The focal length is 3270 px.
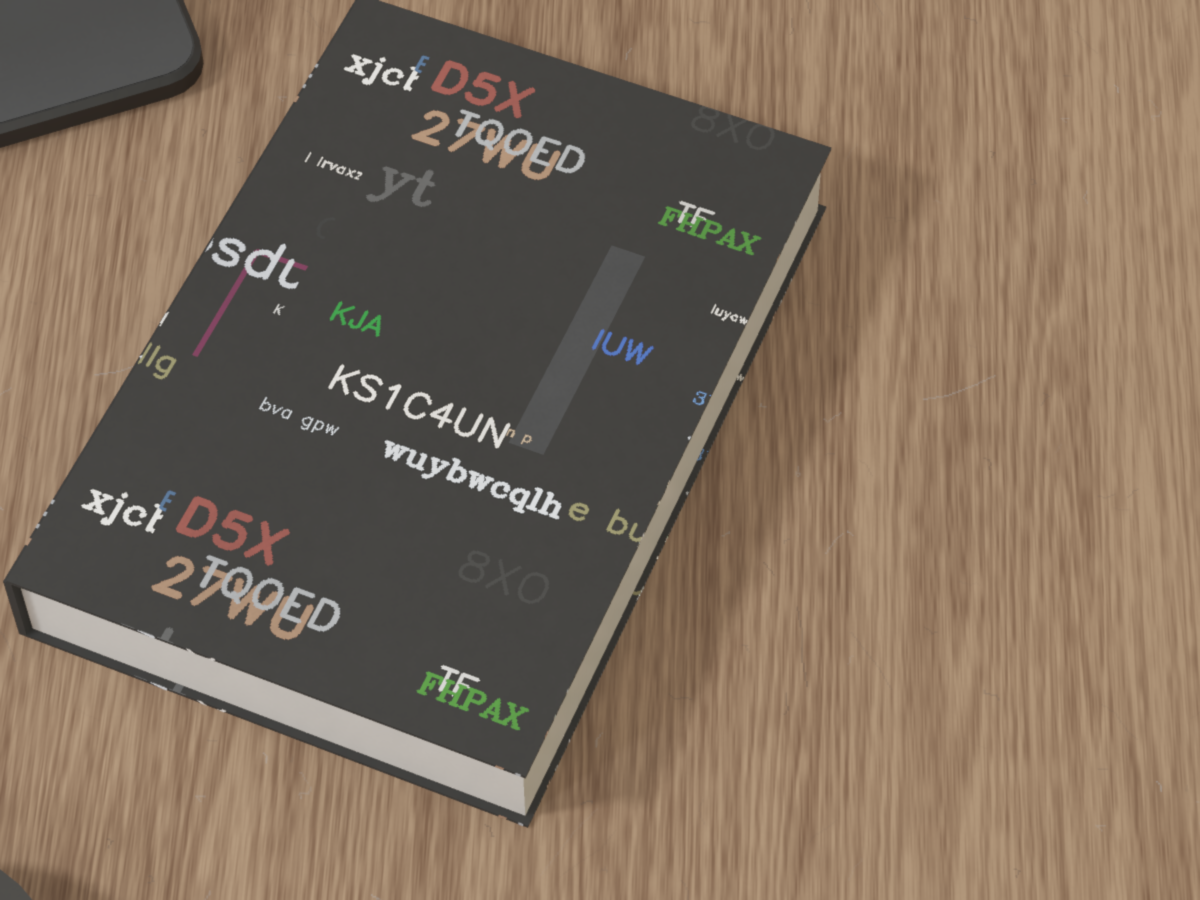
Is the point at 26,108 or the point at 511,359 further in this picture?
the point at 26,108

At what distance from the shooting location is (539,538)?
694 mm

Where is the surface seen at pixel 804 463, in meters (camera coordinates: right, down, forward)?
(0.046, 0.003, 0.732)

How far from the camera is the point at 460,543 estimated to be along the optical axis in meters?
0.694

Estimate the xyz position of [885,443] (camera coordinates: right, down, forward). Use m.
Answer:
(0.064, -0.001, 0.735)

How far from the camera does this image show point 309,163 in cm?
75.0

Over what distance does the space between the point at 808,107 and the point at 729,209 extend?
0.189 feet

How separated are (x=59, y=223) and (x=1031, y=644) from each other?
24.8 cm

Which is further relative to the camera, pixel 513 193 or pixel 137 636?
pixel 513 193

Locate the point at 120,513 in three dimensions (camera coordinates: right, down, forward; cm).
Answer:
(-10.2, 1.4, 69.8)

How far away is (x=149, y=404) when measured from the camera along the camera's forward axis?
28.09 inches

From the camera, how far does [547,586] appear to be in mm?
688

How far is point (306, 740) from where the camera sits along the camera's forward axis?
0.693 metres

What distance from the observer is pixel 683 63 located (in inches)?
31.32

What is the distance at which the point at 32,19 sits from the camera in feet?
2.602

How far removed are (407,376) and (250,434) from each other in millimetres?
37

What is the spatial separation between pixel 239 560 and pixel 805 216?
0.526ft

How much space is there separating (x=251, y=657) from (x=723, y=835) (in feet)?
0.345

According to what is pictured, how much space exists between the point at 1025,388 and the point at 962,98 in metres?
0.085

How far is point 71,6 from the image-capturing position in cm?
79.5
